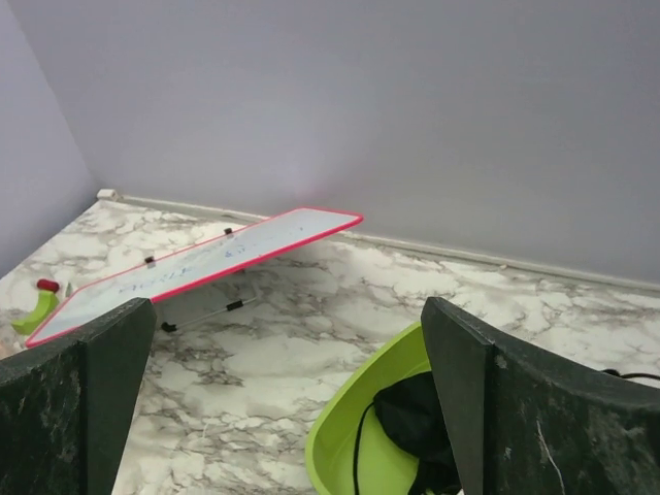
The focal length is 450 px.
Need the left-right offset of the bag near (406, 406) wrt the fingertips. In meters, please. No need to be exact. 0.13 to the right
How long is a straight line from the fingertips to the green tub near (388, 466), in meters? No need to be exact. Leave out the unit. 0.43
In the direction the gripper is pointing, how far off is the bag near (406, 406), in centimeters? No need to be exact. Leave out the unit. 11
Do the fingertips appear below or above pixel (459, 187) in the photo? below
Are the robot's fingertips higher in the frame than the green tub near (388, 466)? yes
